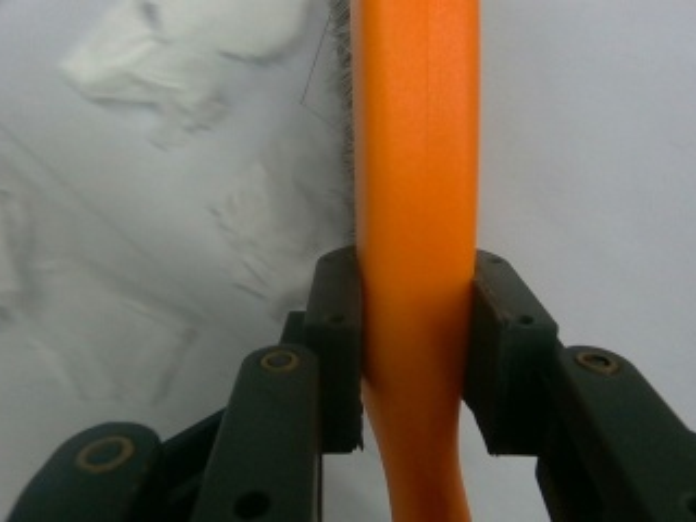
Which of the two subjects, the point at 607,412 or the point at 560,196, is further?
the point at 560,196

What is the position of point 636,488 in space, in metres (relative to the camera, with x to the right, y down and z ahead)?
(0.030, 0.023, 0.047)

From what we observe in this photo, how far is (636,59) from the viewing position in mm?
171

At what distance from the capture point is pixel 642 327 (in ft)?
0.55

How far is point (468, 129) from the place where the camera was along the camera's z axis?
8.4cm

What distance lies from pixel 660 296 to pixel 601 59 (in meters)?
0.09

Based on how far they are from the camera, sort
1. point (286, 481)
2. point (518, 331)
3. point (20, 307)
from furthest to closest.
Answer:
point (20, 307) > point (518, 331) > point (286, 481)

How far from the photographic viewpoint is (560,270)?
16.7 centimetres

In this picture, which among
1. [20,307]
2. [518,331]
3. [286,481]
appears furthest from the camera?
[20,307]

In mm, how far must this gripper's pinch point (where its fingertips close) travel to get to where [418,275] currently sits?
25

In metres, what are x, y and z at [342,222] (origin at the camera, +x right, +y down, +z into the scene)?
(-0.002, -0.013, 0.160)

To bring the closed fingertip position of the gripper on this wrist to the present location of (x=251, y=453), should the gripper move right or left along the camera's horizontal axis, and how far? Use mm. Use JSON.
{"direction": "left", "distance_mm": 24}

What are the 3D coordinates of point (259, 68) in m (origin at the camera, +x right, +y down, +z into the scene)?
(-0.030, -0.065, 0.162)

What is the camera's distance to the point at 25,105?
157mm

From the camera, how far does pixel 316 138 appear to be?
16.1 centimetres

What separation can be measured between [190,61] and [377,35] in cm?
10.2

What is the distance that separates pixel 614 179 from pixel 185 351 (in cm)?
16.3

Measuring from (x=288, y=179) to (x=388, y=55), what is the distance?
0.278 ft

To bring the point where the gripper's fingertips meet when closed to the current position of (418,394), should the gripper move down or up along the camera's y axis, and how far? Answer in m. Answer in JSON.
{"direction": "down", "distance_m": 0.020}

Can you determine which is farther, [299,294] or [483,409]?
[299,294]

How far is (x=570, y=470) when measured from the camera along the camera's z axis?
0.214ft

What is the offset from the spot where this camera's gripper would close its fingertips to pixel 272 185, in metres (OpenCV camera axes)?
(-0.038, -0.032, 0.048)

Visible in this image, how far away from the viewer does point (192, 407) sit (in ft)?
0.51

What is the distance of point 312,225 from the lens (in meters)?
0.16

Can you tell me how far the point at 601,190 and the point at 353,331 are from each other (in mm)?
136

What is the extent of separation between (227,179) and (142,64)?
0.151 feet
